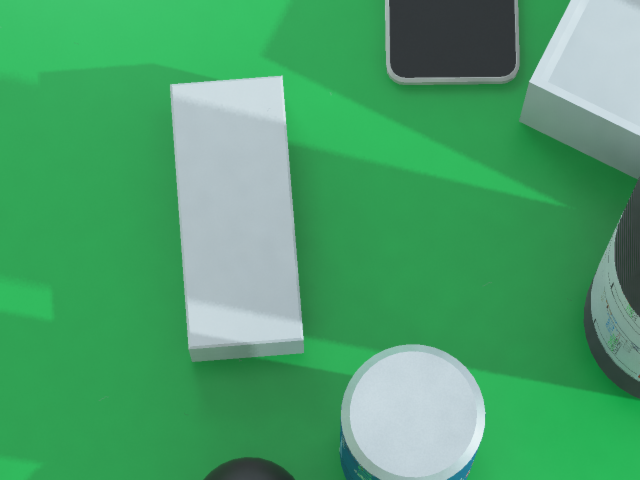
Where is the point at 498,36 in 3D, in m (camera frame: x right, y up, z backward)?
(0.091, 0.104, -1.447)

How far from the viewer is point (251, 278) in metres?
1.39

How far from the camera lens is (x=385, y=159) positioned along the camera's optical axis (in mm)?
1442

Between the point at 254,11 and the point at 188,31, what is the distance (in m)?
0.04

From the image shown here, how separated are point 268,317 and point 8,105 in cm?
18.2

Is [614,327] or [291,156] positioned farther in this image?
[291,156]

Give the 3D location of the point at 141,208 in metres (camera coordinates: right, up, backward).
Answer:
(-0.090, 0.016, -1.437)

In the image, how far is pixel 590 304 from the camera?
1.39m

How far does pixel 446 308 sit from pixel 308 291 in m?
0.07

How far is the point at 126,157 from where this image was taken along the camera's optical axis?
1.44 m

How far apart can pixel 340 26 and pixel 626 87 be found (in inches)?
5.89

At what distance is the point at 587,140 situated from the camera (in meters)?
1.42

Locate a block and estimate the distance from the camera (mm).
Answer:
(236,219), 1396 mm

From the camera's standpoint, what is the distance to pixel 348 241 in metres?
1.43

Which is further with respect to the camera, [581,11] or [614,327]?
[581,11]

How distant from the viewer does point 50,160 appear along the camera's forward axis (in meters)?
1.44

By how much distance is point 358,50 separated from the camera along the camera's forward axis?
1454 millimetres
